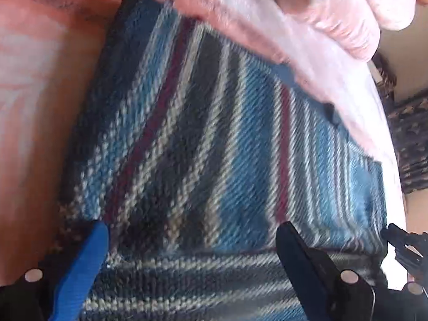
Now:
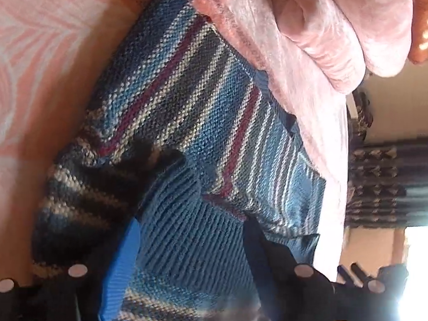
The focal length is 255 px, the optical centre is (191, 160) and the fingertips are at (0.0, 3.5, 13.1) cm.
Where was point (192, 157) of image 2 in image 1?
[230, 212]
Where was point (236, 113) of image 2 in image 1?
[271, 129]
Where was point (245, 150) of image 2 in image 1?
[294, 172]
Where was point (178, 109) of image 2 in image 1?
[192, 154]
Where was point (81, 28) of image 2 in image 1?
[32, 84]
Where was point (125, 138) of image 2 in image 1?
[116, 228]
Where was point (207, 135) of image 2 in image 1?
[242, 173]
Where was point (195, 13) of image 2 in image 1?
[177, 17]
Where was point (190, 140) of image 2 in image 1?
[221, 191]
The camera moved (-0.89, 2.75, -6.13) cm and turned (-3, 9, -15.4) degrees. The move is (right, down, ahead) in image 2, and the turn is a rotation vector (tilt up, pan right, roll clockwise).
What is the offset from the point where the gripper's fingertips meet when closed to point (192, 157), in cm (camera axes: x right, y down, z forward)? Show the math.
In image 1: (230, 212)
Lens distortion: small
Corrected for the turn = (230, 212) rotated by (3, -9, 15.4) degrees = (177, 201)
Parallax in y = 201 − 157 = 44 px
Pixels from centre = 201 − 160 = 41 px
Depth = (focal length × move down − pixels from centre × move ahead) ÷ parallax = (255 × 2.75 − 41 × (-6.13)) ÷ 44 = (701.25 − (-251.33)) ÷ 44 = 952.58 ÷ 44 = 21.6 cm
Right of the camera = (x − centre x) × depth ÷ focal length = (192 − 191) × 21.6 ÷ 255 = 0.1 cm
Down from the camera = (y − centre y) × depth ÷ focal length = (157 − 160) × 21.6 ÷ 255 = -0.3 cm
Offset = (right, down, depth) − fingertips = (0.1, -0.3, 21.6) − (0.0, 3.5, 13.1) = (0.1, -3.8, 8.5) cm
Between the fingers? no
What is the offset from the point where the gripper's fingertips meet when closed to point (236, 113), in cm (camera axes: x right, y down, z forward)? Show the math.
In image 1: (271, 129)
Lens distortion: small
Corrected for the turn = (271, 129) rotated by (3, -9, 15.4) degrees = (236, 133)
Parallax in y = 133 − 113 = 20 px
Pixels from centre = 133 − 160 = -27 px
Depth = (focal length × move down − pixels from centre × move ahead) ÷ parallax = (255 × 2.75 − (-27) × (-6.13)) ÷ 20 = (701.25 − 165.51) ÷ 20 = 535.74 ÷ 20 = 26.8 cm
Right of the camera = (x − centre x) × depth ÷ focal length = (236 − 191) × 26.8 ÷ 255 = 4.7 cm
Down from the camera = (y − centre y) × depth ÷ focal length = (113 − 160) × 26.8 ÷ 255 = -4.9 cm
Offset = (right, down, depth) − fingertips = (4.7, -4.9, 26.8) − (0.0, 3.5, 13.1) = (4.7, -8.4, 13.7) cm
Between the fingers? no
